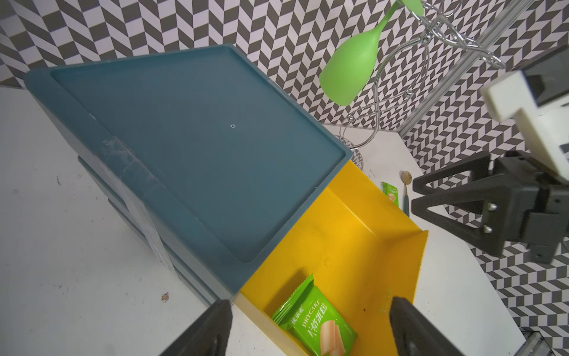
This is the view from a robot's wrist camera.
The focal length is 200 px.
The real-world distance between the green packet at <316, 324> and the spot at pixel <71, 125> is approximately 252 millimeters.
The distance separating the spot at pixel <142, 114> and the spot at pixel <263, 17> is roughly 363 millimeters.
In camera coordinates, the green packet at <316, 324> has a depth of 208 millimeters.
The depth at the spot at pixel <263, 17> is 399 millimeters.
Going straight from the spot at pixel <200, 69> to the spot at pixel <447, 220> covers 293 millimeters.
